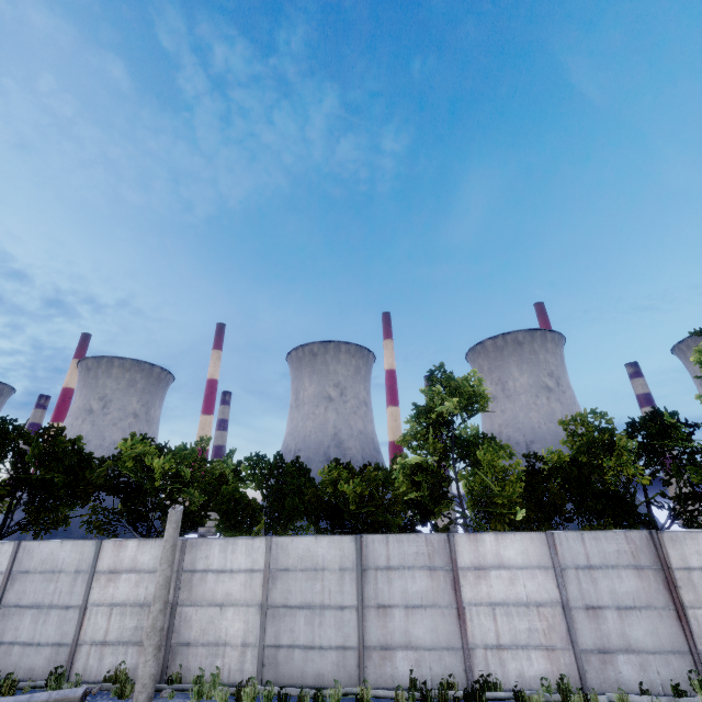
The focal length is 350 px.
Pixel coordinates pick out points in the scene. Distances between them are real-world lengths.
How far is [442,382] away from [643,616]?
30.5ft

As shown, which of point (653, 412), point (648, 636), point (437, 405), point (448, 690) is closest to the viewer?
point (448, 690)

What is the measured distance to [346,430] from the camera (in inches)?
3140

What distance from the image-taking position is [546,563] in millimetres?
10383

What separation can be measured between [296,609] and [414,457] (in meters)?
6.19

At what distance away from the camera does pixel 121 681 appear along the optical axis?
9.86 metres

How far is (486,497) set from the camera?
12312 millimetres

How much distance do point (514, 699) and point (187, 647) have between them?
9.11 metres

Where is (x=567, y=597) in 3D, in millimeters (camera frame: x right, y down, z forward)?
(6124, 6961, 9922)

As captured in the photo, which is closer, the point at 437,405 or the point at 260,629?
the point at 260,629

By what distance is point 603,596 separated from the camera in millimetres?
9844

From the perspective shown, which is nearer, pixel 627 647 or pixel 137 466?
pixel 627 647

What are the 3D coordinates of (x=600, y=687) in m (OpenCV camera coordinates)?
(6.45, 8.70, 9.08)

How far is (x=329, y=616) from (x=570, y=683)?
654cm

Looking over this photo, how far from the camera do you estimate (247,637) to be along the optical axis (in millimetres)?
10328

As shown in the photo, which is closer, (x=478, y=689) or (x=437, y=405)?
(x=478, y=689)

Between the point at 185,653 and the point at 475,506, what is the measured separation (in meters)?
10.5

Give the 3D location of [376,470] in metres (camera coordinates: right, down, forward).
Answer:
(1.15, 5.33, 15.72)

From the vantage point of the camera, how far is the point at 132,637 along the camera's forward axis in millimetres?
10648

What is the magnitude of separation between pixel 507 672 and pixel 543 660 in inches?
40.6

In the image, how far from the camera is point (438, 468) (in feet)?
44.1

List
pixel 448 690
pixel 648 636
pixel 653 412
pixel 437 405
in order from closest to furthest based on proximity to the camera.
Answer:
1. pixel 448 690
2. pixel 648 636
3. pixel 437 405
4. pixel 653 412

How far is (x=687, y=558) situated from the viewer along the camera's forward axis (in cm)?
984
